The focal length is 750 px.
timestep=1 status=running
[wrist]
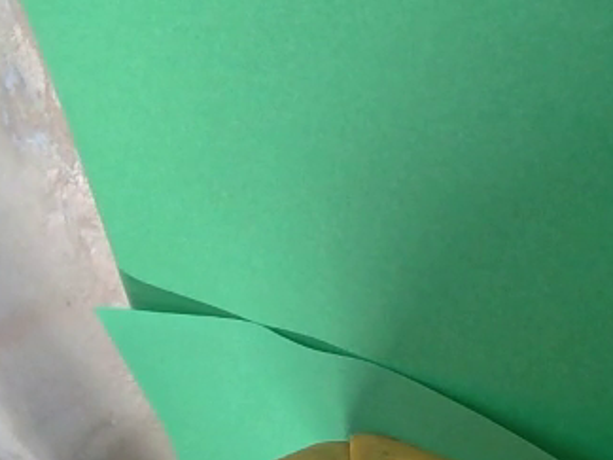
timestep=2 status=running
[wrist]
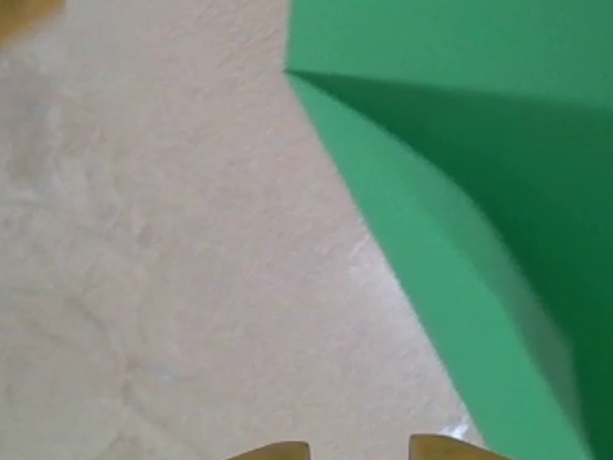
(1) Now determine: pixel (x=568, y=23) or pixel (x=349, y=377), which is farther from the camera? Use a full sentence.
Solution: In terms of distance to the camera, between pixel (x=568, y=23) and pixel (x=349, y=377) the larger belongs to pixel (x=349, y=377).
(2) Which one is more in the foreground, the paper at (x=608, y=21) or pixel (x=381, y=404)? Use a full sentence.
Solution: Of the paper at (x=608, y=21) and pixel (x=381, y=404), nearest the camera position is the paper at (x=608, y=21).
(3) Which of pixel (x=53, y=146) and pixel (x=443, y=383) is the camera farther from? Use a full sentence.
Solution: As for pixel (x=53, y=146) and pixel (x=443, y=383), the farther away is pixel (x=53, y=146).
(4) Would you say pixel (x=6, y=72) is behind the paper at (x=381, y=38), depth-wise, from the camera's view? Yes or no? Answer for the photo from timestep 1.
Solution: Yes
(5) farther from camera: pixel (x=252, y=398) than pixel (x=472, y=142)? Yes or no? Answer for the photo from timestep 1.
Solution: Yes
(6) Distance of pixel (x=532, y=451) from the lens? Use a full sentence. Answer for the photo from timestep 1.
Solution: Pixel (x=532, y=451) has a depth from the camera of 7.1 centimetres.
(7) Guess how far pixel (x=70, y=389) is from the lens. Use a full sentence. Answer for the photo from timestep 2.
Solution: The z-distance from the camera to pixel (x=70, y=389) is 25.5 centimetres.
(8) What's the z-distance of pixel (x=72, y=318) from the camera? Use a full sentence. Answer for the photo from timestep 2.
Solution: In camera coordinates, pixel (x=72, y=318) has a depth of 24.4 centimetres.
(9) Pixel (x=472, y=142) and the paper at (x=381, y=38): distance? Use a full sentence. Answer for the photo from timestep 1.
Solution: Pixel (x=472, y=142) and the paper at (x=381, y=38) are 1.2 centimetres apart.
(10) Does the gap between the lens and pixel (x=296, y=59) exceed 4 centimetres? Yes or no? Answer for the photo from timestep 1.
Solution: Yes
